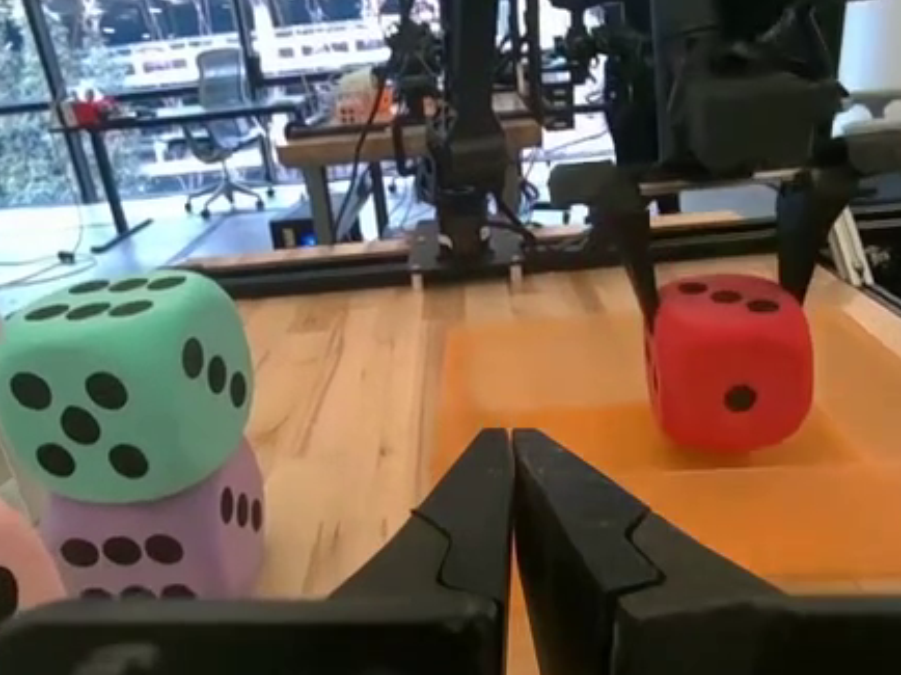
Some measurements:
Camera-to-purple die seen at (162, 538) range?

29.6 centimeters

Width across the red die seen at (731, 364), please.

8.3 centimeters

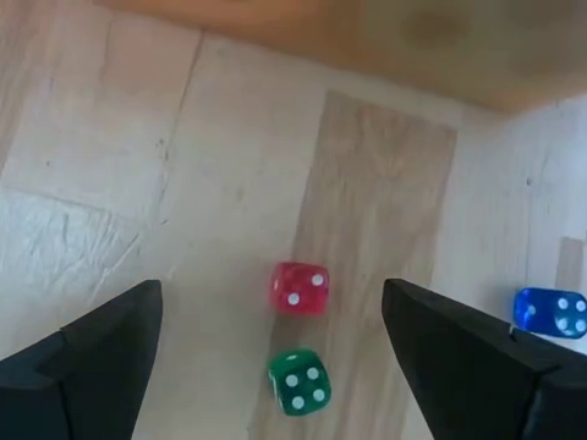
Camera-to-tiny red die seen at (300, 287) range?

10.6 centimeters

Width across the tiny red die seen at (300, 287), please.

1.6 centimeters

